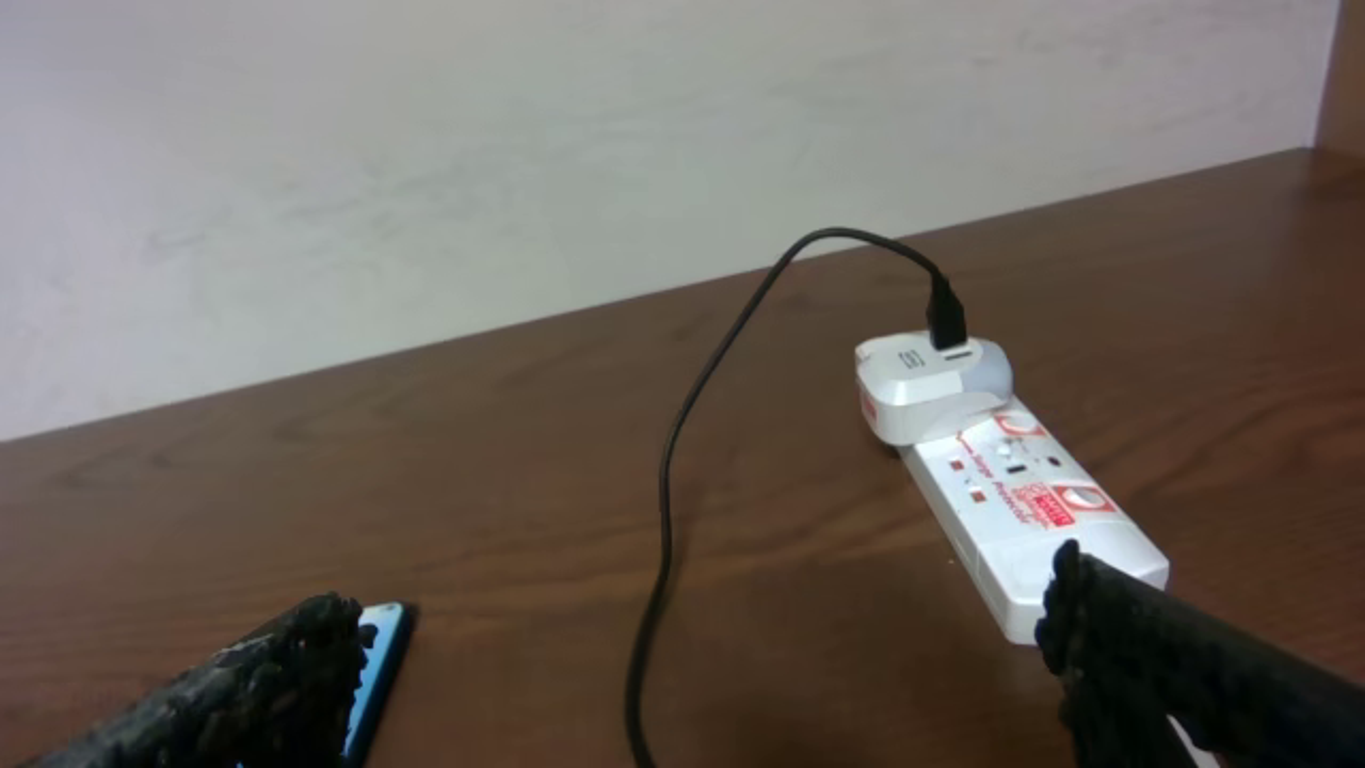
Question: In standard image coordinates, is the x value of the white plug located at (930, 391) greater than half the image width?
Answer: Yes.

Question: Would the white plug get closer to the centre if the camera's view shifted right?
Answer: Yes.

